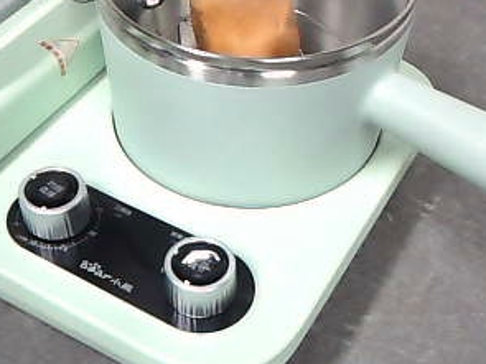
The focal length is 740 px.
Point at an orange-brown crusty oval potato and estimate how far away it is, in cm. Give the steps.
Pixel: (243, 4)
Edge pixels: (191, 6), (292, 6)
Span in the image = 292 − 191 = 101 px
Physical span ≈ 5.0 cm
Distance = focal length × physical span ÷ span in the image = 740 × 5.0 ÷ 101 = 36.6 cm
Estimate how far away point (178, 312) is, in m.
0.338
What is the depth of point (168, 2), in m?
0.382
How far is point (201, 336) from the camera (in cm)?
33.2
